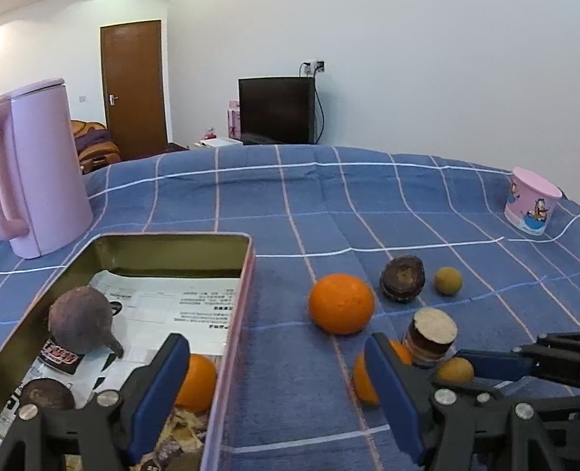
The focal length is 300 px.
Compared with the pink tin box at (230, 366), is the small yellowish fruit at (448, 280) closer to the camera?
nope
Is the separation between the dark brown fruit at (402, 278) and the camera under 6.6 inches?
nope
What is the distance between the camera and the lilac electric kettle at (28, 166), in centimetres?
I'd say 23.6 centimetres.
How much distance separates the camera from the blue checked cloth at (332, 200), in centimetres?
40.2 centimetres from the camera.
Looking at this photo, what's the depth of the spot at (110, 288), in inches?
9.1 inches, roughly.
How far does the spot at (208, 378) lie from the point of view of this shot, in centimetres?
I'd estimate 13.8 centimetres.
